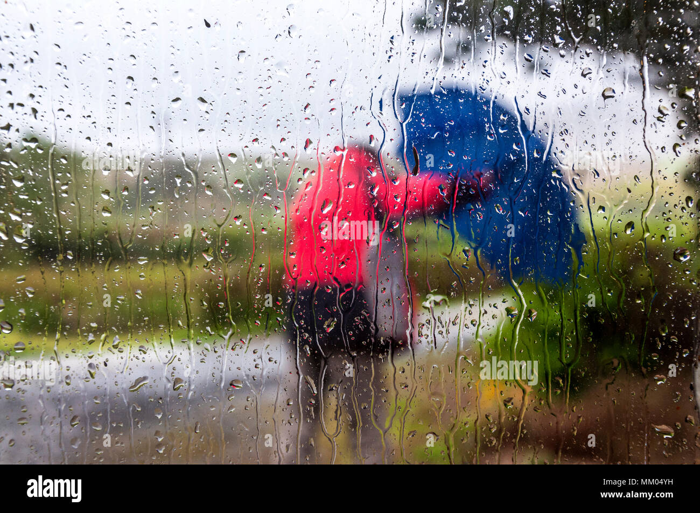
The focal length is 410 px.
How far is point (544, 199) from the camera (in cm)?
181.2
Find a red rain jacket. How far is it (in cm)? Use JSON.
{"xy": [351, 216], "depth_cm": 180.0}
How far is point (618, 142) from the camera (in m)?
1.811
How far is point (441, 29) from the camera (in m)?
1.814
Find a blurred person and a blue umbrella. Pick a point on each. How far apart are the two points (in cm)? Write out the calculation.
Blurred person: pixel (342, 282), depth ≈ 180.2 cm
Blue umbrella: pixel (512, 193), depth ≈ 180.9 cm
Gap across the image ≈ 85.1 cm
Depth gap = 180.9 - 180.2 = 0.7 cm
Straight-line distance = sqrt(gap across the image^2 + depth gap^2) = sqrt(85.1^2 + 0.7^2) = 85.1 cm
